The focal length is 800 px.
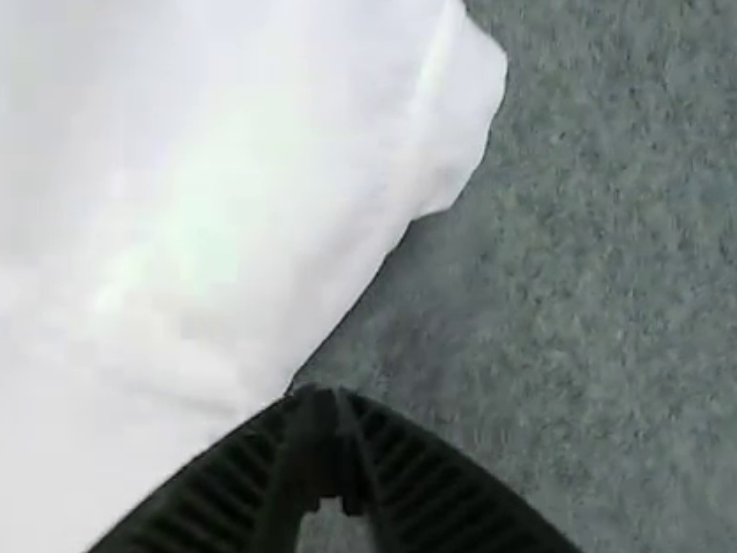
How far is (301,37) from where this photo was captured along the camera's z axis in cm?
23.4

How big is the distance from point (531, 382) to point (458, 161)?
8.6cm

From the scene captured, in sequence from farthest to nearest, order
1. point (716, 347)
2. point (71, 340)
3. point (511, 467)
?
point (716, 347)
point (511, 467)
point (71, 340)

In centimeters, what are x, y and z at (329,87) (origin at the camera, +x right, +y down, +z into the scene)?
(-1.1, -5.6, 23.9)

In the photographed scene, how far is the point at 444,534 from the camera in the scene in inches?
3.79

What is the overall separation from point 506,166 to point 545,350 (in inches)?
2.70

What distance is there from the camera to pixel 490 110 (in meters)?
0.269

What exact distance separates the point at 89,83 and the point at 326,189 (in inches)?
2.77

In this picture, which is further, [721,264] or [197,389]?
[721,264]

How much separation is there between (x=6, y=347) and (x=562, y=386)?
192mm

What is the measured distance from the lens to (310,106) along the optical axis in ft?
0.772

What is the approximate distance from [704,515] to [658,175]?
0.152m

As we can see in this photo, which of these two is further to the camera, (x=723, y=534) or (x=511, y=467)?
(x=723, y=534)

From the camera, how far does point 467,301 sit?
27.0cm

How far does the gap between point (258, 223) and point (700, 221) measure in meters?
0.216

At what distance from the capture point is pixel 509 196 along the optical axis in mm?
284

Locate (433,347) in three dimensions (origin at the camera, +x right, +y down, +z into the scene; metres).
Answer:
(0.022, 0.023, 0.262)

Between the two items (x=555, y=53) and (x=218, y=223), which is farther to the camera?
(x=555, y=53)

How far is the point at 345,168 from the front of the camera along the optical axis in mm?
242

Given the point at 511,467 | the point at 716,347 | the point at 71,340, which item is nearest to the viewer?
the point at 71,340

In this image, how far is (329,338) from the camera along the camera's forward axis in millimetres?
240

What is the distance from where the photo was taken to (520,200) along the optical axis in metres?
0.287

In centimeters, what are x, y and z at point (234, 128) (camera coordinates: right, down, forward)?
(-3.7, -4.1, 22.2)
